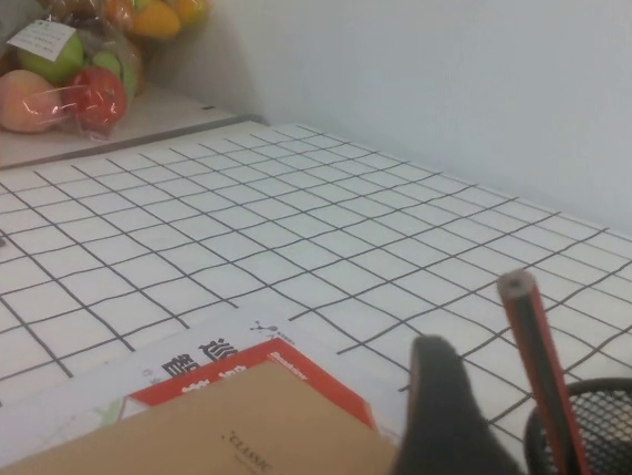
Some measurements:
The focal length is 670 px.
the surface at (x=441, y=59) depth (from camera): 729 mm
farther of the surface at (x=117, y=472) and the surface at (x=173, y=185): The surface at (x=173, y=185)
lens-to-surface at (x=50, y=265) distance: 486 mm
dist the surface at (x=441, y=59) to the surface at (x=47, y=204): 428 mm
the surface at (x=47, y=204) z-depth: 593 mm
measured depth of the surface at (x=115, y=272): 482 mm
